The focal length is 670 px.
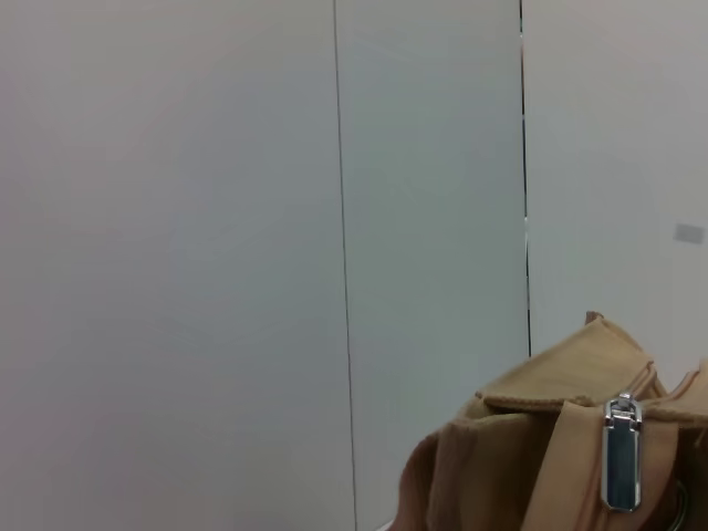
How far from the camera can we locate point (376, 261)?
2.120 feet

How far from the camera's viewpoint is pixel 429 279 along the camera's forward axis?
2.399 feet

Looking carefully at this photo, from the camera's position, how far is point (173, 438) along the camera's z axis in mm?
475

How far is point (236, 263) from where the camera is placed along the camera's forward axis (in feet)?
1.661

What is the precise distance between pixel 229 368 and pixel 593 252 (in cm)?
55.6

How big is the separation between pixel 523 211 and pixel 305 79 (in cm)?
46.6

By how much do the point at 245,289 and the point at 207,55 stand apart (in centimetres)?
17.2

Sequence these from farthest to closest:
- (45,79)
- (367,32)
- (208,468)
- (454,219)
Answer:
(454,219)
(367,32)
(208,468)
(45,79)

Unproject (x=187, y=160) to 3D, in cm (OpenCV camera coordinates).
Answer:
(-11.0, -7.5, 46.8)

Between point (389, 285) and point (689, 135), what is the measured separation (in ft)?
1.358

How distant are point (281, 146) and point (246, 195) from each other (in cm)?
5.6

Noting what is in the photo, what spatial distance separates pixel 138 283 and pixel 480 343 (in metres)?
0.506

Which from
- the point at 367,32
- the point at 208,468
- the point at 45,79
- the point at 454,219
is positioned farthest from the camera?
the point at 454,219

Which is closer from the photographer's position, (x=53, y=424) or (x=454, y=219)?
(x=53, y=424)

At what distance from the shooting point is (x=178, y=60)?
461mm

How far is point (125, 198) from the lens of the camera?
0.434 m

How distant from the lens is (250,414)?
529 millimetres

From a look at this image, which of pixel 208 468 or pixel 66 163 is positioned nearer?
pixel 66 163

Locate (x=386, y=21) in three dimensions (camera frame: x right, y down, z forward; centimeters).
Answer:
(3.8, -23.8, 65.2)

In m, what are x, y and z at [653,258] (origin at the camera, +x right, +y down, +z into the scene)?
(0.375, -0.012, 0.833)

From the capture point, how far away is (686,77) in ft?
2.578

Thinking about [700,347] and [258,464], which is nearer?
[258,464]

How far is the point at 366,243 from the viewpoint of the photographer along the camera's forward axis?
0.632 metres
